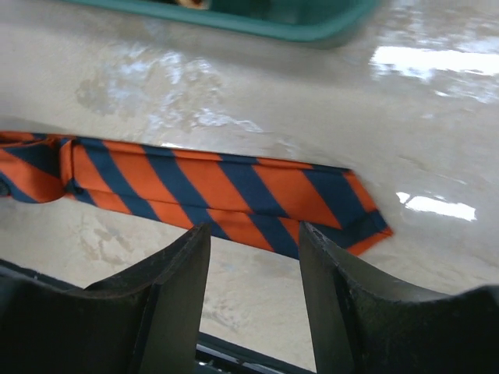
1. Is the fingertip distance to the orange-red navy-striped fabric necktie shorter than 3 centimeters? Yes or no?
no
